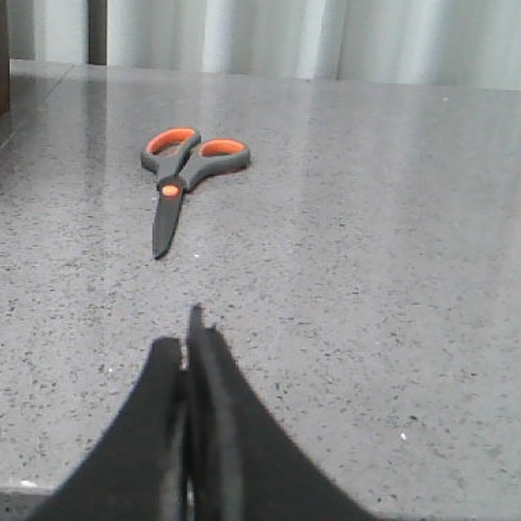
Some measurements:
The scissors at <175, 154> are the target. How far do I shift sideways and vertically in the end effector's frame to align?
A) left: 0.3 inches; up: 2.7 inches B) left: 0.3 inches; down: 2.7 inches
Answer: B
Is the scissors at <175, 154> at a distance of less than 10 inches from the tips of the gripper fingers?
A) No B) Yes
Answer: A
